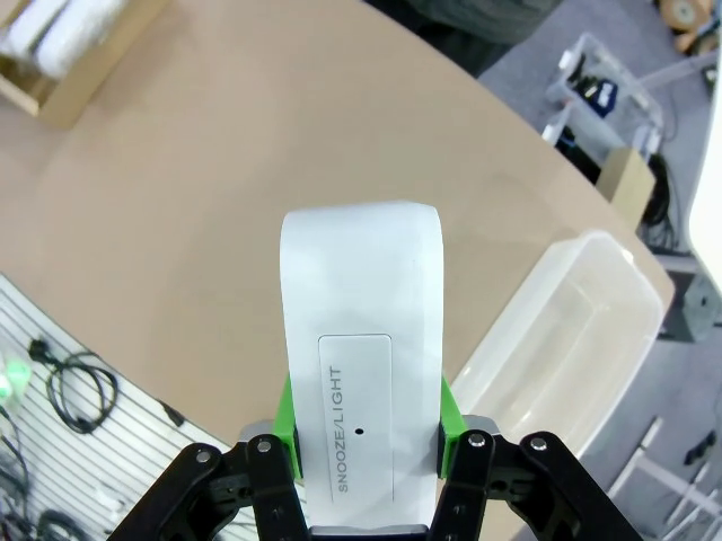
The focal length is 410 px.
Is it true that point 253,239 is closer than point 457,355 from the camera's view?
Yes

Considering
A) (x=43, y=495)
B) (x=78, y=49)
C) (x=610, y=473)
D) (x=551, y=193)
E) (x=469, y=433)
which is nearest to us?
(x=469, y=433)

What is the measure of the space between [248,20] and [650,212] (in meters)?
1.857

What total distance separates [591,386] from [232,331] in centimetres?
51.4

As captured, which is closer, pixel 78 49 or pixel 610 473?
pixel 78 49

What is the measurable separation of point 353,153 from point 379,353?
420mm

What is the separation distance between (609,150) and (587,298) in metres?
1.220

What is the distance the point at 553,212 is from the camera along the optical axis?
1.777 feet

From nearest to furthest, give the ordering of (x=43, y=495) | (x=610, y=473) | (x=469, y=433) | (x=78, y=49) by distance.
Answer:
(x=469, y=433) < (x=78, y=49) < (x=43, y=495) < (x=610, y=473)

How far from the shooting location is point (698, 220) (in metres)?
0.596

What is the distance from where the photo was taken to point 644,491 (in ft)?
6.124

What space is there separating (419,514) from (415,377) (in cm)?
5.6

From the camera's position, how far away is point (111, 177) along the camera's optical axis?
45.0cm

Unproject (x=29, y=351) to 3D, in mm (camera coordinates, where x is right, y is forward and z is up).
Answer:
(-575, 537, -123)

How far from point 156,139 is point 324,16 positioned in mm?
272

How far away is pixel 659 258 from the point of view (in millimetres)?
927

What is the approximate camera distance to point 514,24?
545 mm

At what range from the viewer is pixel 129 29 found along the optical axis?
40.0 cm

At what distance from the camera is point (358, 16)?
47.3cm

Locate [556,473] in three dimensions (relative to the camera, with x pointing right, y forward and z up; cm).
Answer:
(5.0, 8.9, -5.0)

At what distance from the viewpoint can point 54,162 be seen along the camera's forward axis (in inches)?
17.02

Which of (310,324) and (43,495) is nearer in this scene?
(310,324)

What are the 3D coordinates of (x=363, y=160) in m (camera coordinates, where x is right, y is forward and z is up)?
(0.002, 0.496, 0.148)
